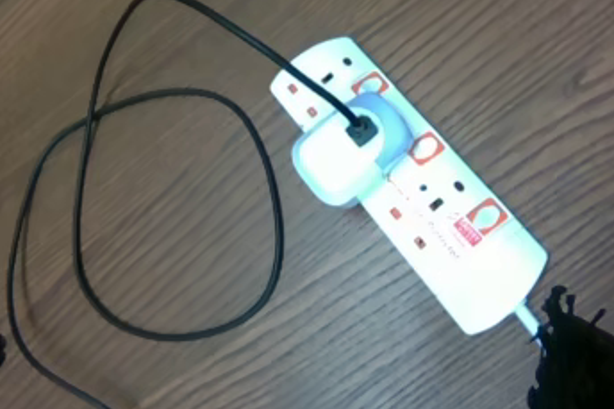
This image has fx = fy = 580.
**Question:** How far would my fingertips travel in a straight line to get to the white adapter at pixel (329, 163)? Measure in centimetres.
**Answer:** 25.4

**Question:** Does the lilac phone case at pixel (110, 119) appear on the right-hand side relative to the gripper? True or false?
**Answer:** not visible

